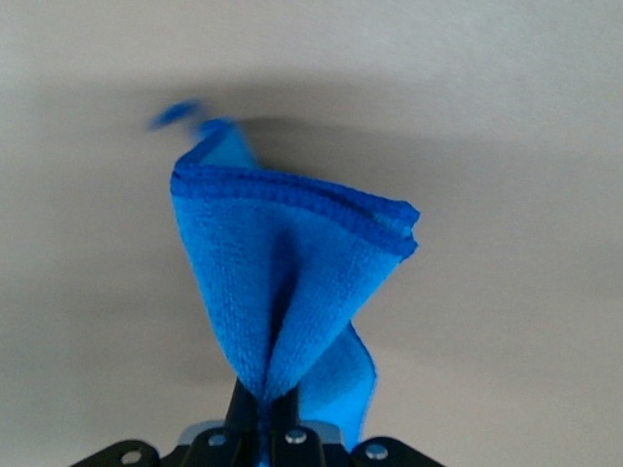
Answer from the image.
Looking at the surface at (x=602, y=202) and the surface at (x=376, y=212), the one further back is the surface at (x=602, y=202).
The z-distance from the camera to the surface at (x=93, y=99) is 27.3 cm.
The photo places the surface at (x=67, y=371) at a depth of 33.4 cm.
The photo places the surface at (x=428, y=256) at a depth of 28.9 cm.
